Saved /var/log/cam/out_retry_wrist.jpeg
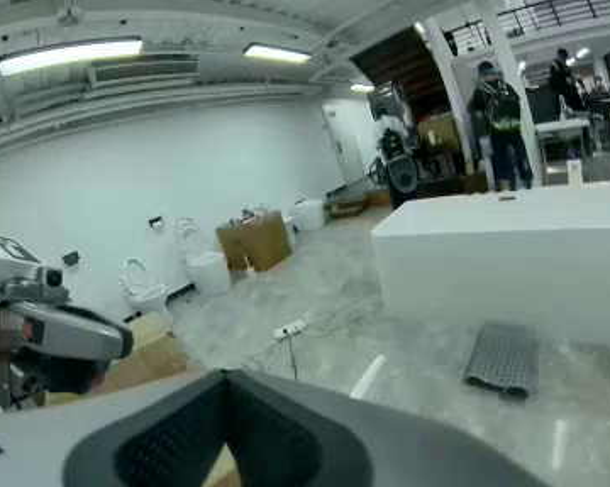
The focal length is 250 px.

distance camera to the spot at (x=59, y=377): 0.15 meters
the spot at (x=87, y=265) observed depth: 2.15 meters
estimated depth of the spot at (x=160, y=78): 2.32 meters
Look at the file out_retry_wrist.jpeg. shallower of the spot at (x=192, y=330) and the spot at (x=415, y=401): the spot at (x=415, y=401)
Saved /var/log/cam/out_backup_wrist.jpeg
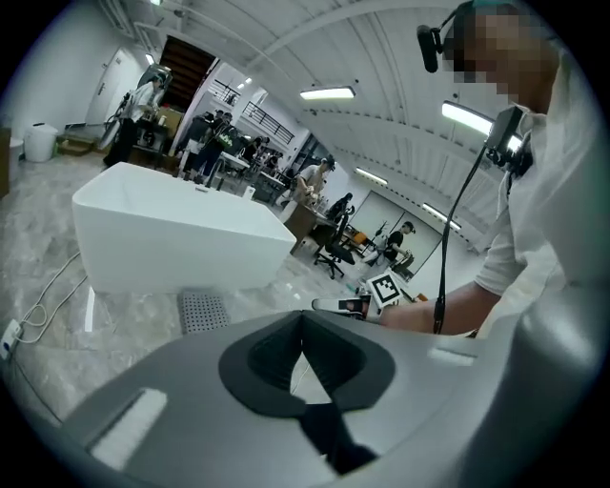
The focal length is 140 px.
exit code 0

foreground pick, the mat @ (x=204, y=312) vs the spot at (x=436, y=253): the mat @ (x=204, y=312)
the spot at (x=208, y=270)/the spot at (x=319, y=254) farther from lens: the spot at (x=319, y=254)
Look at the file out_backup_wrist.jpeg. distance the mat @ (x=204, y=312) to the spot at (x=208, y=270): 0.27 meters
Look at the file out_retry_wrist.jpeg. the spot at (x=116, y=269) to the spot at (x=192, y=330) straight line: 1.27 meters
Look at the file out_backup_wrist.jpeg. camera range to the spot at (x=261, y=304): 1.15 meters
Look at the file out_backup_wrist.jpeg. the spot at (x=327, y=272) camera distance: 2.52 meters
